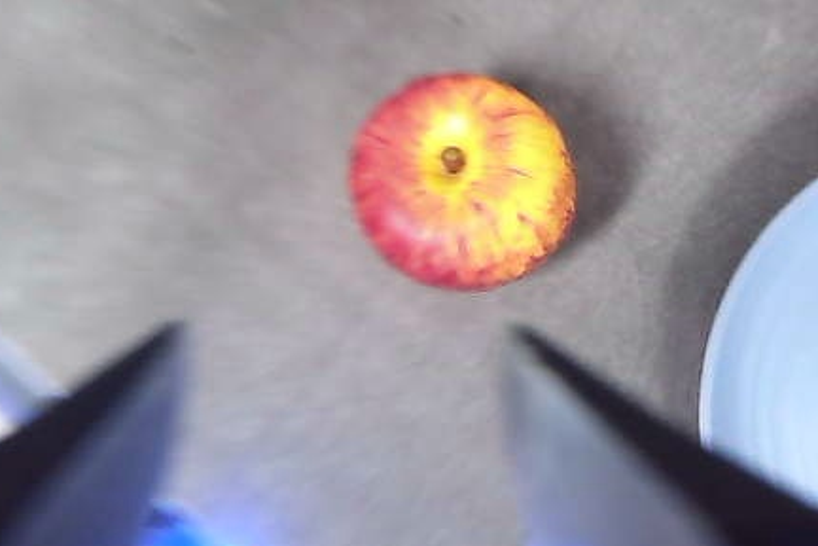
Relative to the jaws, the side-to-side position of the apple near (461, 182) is 1.4 inches to the right.
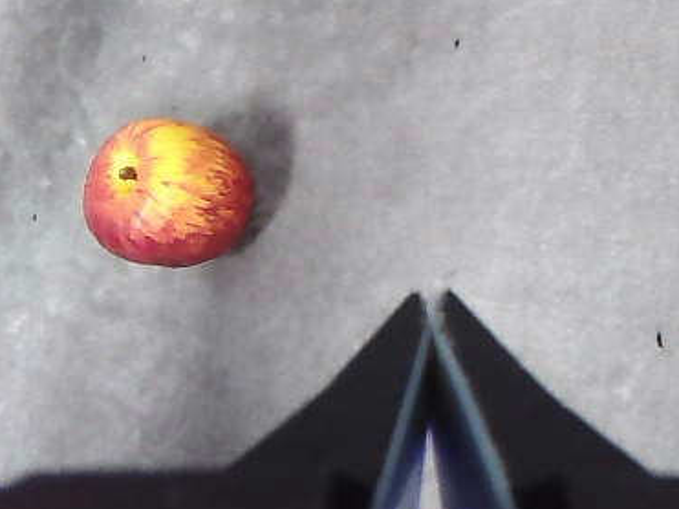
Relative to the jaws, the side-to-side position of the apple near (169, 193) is 4.8 inches to the left.
